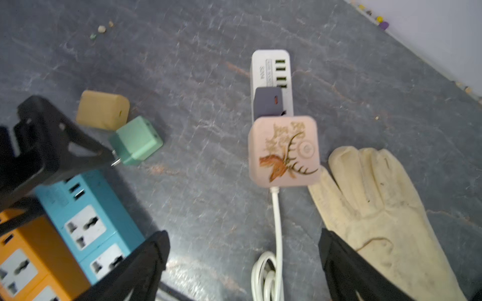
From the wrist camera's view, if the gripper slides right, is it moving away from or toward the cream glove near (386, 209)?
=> toward
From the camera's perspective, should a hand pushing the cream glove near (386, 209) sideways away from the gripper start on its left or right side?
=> left
